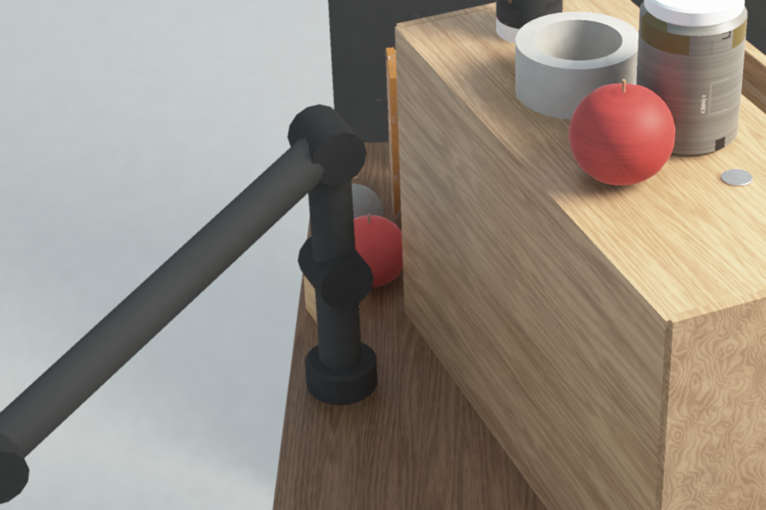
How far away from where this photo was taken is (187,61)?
437.7cm

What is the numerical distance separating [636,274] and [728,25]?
225 mm

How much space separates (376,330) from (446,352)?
3.98 inches

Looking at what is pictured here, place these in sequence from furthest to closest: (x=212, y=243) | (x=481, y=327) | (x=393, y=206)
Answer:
(x=393, y=206) → (x=481, y=327) → (x=212, y=243)

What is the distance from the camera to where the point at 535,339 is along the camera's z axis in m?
1.613

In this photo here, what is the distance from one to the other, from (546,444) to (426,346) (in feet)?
0.902

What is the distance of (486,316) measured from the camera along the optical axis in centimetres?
171.4

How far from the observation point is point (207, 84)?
168.55 inches

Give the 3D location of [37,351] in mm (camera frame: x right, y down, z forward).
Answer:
(-629, 175, 3458)

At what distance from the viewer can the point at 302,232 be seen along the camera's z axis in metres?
3.759

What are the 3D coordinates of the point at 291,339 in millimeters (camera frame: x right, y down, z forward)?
(-166, 155, 3460)

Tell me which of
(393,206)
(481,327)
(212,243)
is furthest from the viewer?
(393,206)

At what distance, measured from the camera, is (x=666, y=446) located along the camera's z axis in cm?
142.2

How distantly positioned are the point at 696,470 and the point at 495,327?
30.1 cm

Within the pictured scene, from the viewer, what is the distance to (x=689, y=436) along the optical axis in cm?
142.6

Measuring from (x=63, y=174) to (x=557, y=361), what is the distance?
2544 mm

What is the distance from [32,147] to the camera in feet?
13.362

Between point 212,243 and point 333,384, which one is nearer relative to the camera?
point 212,243

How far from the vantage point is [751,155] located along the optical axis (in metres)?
1.547

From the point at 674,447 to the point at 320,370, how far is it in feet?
1.552

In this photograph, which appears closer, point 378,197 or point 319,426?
point 319,426

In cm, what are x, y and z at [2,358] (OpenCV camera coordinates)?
(-68.8, 18.9, 344.1)
